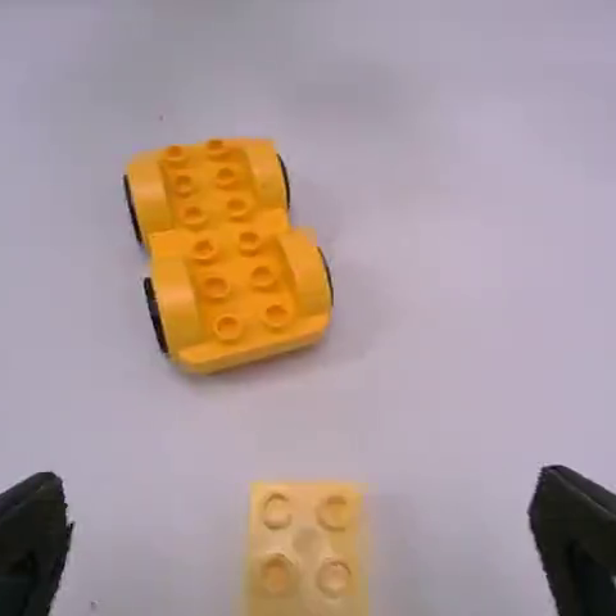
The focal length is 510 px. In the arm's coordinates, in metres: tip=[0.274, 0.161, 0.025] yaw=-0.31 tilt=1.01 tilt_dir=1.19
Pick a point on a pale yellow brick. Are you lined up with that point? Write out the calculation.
Pale yellow brick: pixel (308, 548)
Where the gripper would land if it went straight down: (282, 537)
Error right in the image: about 0.007 m
Error up in the image: about -0.002 m
Image right, in the arm's axes = (cos(yaw), sin(yaw)) = (cos(-0.31), sin(-0.31)) = (0.952, -0.305)
Image up, in the arm's axes = (-sin(yaw), cos(yaw)) = (0.305, 0.952)
Move = error right * image right + error up * image up = 0.007 * (0.952, -0.305) + (-0.002) * (0.305, 0.952) = (0.006, -0.004) m
Target = tip + move = (0.274, 0.161) + (0.006, -0.004) = (0.280, 0.157) m
Length of the move = sqrt(0.006^2 + (-0.004)^2) = 0.007 m
Lined up (within 0.02 m)? 0.007 < 0.02, so yes
